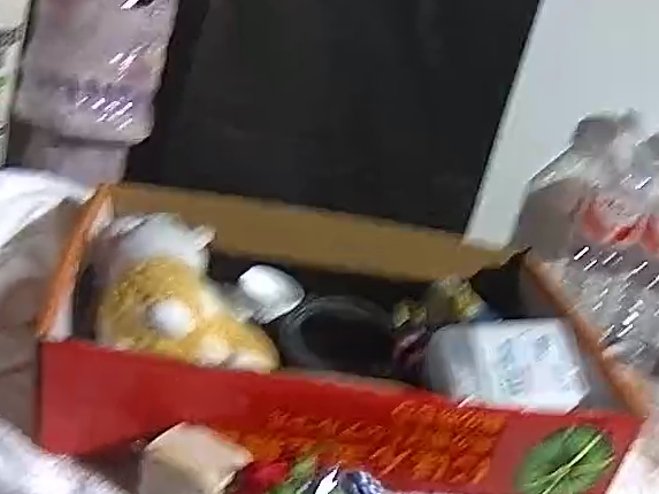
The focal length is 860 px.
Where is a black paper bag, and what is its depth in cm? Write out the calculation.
Position in the image: (360, 47)
Opposite edges: (202, 25), (501, 118)
Apparent size = √((501 - 202)² + (118 - 25)²) = 313 px
Real size ≈ 24.7 cm
Depth = focal length · real size / apparent size = 860 · 24.7 / 313 = 67.9 cm
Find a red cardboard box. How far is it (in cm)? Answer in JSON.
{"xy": [105, 400], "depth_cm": 40.2}
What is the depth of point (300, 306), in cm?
58.1
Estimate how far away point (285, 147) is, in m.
0.669
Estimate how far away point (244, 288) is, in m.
0.561
